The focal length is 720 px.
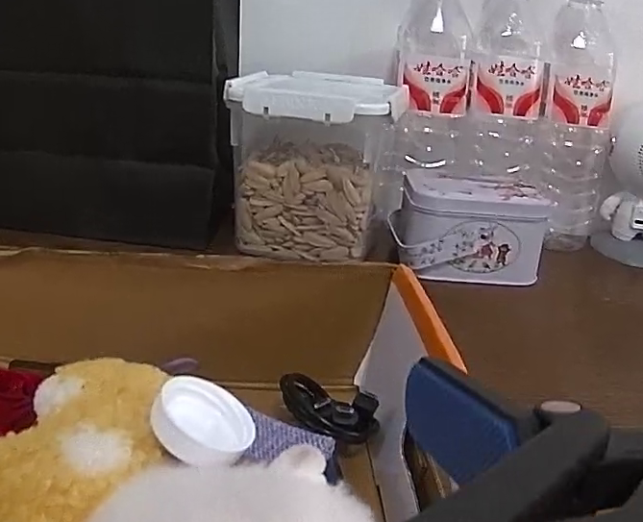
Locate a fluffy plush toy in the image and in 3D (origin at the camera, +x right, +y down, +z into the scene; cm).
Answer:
(78,459), at (-6.3, 5.4, 17.8)

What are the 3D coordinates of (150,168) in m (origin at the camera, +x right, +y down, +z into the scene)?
(-0.125, -0.068, 0.512)

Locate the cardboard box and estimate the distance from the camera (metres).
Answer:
[99,285], 0.328 metres

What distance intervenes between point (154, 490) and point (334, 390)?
191mm

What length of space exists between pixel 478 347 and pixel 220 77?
26.0cm

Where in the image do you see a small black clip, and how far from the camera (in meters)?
(320,408), 0.299 meters

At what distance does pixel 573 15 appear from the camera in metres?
0.545

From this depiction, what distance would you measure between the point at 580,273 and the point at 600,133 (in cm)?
11.4

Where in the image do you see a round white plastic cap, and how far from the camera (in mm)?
(203, 421), 196 mm

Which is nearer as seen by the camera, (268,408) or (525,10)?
(268,408)

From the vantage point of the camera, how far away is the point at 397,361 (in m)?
0.310

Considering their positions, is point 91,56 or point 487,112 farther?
point 487,112

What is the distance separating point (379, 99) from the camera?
1.558 feet

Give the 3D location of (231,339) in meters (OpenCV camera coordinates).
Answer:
(-0.043, 0.038, 0.345)

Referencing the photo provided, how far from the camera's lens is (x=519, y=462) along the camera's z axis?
8.2 centimetres

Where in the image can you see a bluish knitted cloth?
[286, 441]

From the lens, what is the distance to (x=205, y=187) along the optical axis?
0.514 m

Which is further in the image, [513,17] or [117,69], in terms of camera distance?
[513,17]

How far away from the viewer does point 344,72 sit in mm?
599

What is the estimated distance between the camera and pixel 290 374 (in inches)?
12.73

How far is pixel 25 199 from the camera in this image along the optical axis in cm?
52.5

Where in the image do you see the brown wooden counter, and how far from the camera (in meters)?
(606,345), 0.439 meters

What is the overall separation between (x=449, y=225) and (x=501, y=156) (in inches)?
3.95
